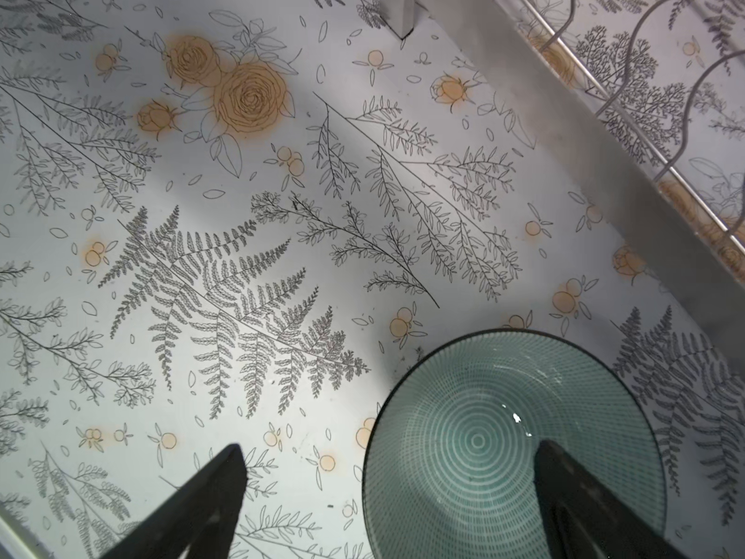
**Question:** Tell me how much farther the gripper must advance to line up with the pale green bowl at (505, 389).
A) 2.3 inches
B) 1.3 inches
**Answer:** A

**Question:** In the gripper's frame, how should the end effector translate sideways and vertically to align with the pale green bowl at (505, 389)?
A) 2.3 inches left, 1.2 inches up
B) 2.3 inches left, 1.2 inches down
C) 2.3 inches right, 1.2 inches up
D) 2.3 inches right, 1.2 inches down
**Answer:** D

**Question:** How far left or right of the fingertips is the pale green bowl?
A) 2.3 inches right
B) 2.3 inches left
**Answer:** A

